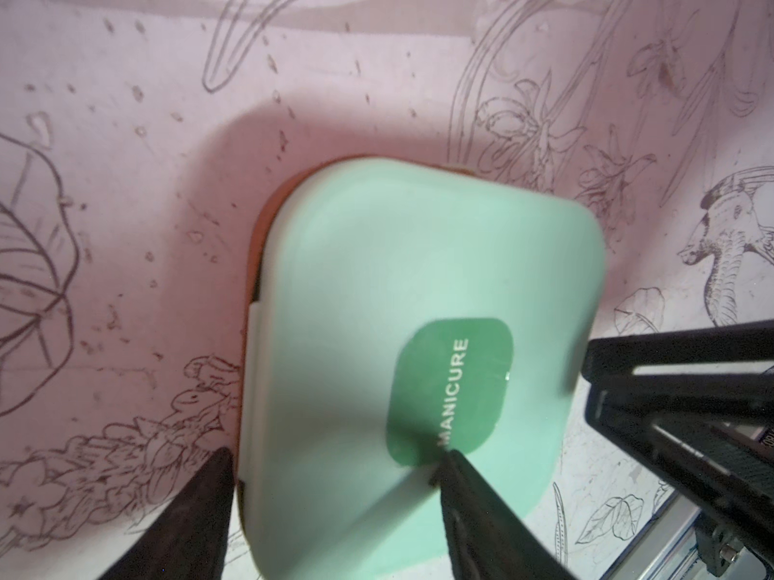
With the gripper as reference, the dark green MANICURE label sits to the right.
